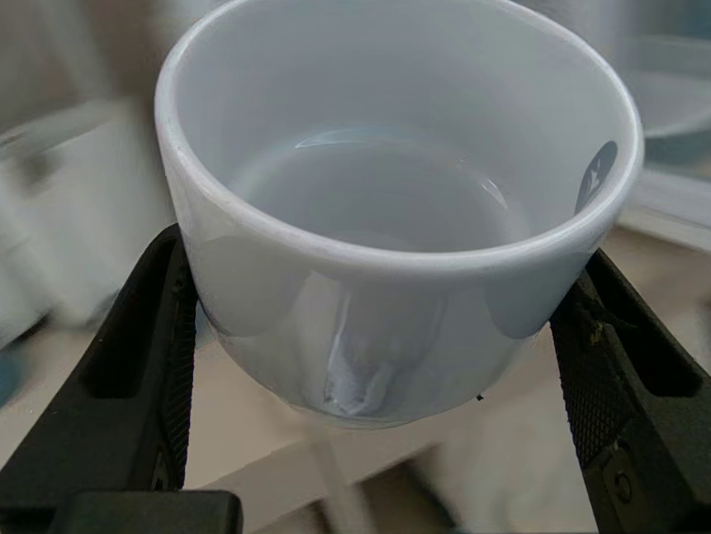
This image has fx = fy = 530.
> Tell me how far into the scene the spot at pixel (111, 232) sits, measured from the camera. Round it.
62 cm, roughly.
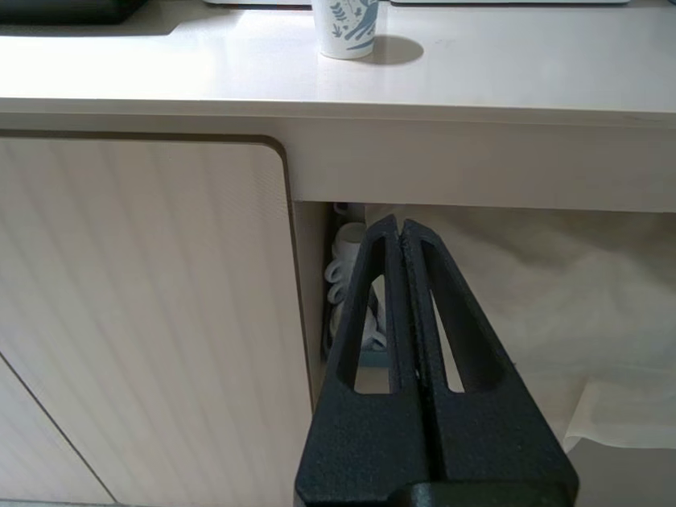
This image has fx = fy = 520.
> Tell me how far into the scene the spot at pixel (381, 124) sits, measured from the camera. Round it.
44 cm, roughly.
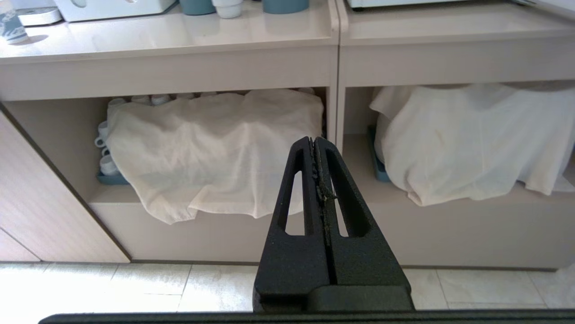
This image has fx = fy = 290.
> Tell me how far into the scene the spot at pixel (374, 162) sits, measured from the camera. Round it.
98 cm, roughly.
